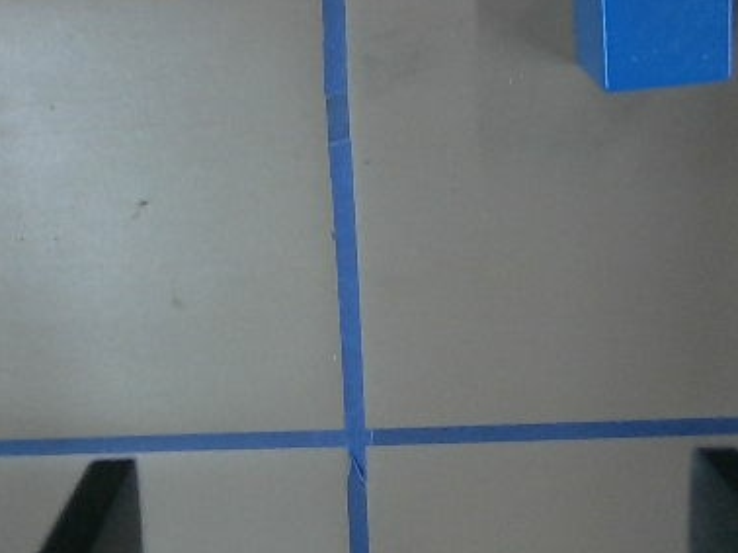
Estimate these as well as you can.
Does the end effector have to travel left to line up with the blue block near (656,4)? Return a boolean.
false

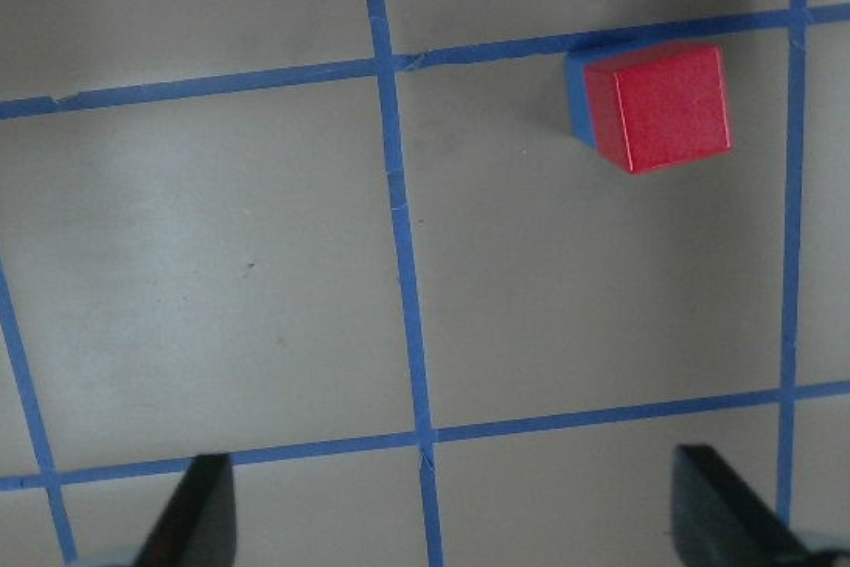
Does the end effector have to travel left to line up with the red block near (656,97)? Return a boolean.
false

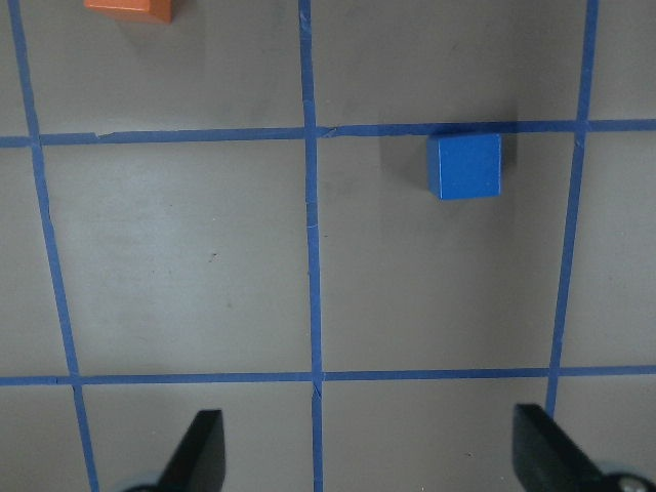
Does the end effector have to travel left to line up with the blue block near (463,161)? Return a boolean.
false

